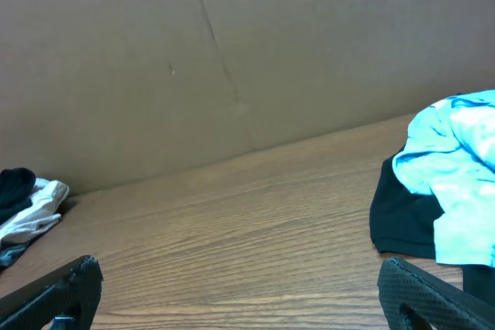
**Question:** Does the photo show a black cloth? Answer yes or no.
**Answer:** Yes.

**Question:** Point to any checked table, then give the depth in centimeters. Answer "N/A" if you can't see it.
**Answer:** N/A

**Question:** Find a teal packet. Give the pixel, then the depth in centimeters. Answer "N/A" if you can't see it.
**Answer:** N/A

